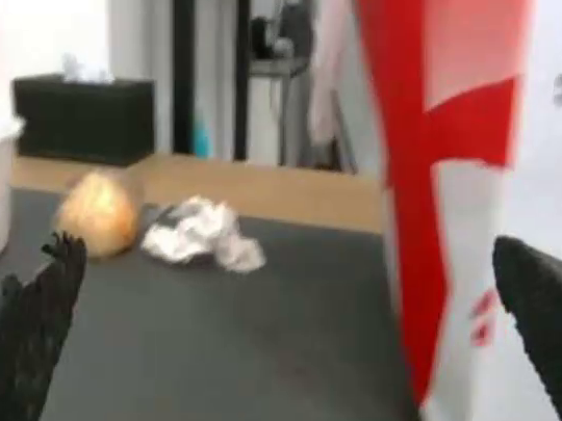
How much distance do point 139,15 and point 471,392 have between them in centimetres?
91.4

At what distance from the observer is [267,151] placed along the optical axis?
207.7 centimetres

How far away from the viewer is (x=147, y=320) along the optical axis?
412mm

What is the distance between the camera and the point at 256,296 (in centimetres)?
46.1

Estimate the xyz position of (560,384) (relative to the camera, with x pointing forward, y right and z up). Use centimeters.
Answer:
(10.1, 5.5, -2.6)

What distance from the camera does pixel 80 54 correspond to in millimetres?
914

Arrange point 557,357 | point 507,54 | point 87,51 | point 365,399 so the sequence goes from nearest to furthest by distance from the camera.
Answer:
1. point 557,357
2. point 507,54
3. point 365,399
4. point 87,51

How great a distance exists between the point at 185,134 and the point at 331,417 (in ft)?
2.635

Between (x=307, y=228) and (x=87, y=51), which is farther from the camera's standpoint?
(x=87, y=51)

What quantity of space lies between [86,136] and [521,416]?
2.370ft

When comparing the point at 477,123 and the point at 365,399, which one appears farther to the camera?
the point at 365,399

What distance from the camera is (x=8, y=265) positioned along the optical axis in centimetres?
47.4

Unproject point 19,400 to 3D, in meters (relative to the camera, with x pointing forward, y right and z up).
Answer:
(0.094, -0.050, -0.027)

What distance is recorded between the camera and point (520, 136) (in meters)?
0.238

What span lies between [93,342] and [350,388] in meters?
0.196

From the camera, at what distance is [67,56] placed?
85.2 centimetres

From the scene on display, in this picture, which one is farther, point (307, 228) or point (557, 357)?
point (307, 228)

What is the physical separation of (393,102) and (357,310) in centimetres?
19.1

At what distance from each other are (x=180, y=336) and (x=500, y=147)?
256 millimetres

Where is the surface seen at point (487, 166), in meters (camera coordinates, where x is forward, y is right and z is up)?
(0.246, 0.098, 0.015)

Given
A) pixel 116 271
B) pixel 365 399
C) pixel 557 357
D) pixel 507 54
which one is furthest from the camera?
pixel 116 271

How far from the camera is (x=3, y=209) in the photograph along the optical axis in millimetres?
473

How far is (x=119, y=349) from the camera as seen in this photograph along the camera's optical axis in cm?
37.5
